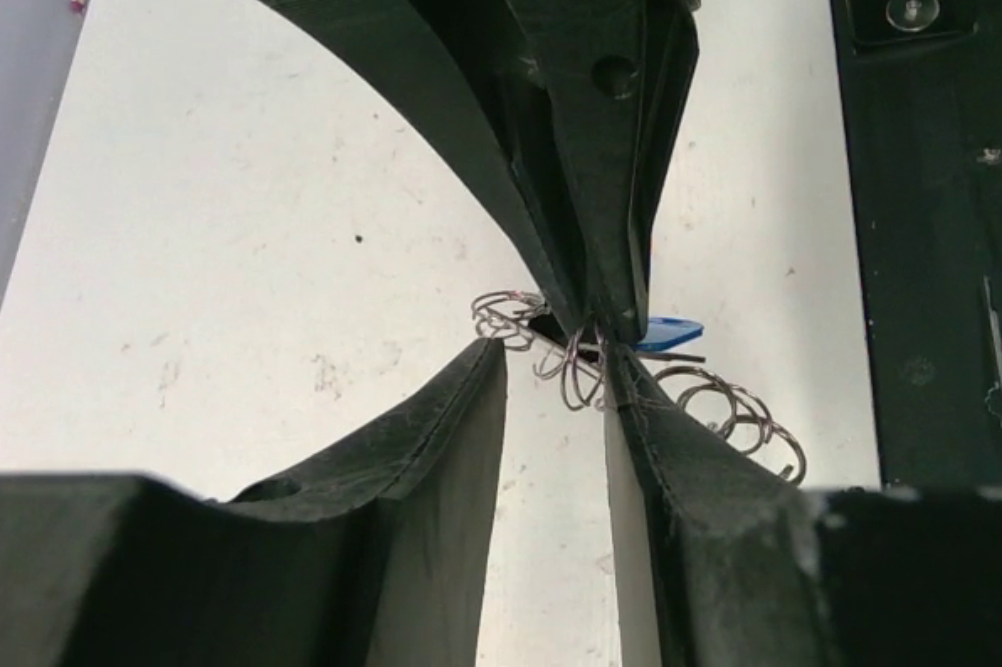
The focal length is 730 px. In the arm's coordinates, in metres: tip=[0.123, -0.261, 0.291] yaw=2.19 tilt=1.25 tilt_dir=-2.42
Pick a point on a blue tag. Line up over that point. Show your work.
Blue tag: pixel (663, 340)
Where the gripper would land: (725, 470)
Error right in the image ≈ 0.014 m, ignoring height (the point only appears left of the landing spot because of the viewpoint)
Error up in the image ≈ 0.015 m
Image right, in the arm's axes = (cos(yaw), sin(yaw)) = (cos(2.19), sin(2.19)) = (-0.580, 0.814)
Image up, in the arm's axes = (-sin(yaw), cos(yaw)) = (-0.814, -0.580)
Move = error right * image right + error up * image up = 0.014 * (-0.580, 0.814) + 0.015 * (-0.814, -0.580) = (-0.020, 0.003) m
Goal = tip + move = (0.123, -0.261) + (-0.020, 0.003) = (0.103, -0.258) m
Length of the move = sqrt((-0.020)^2 + 0.003^2) = 0.02022 m
Lined up before the move (within 0.02 m)? 0.02022 >= 0.02, so no
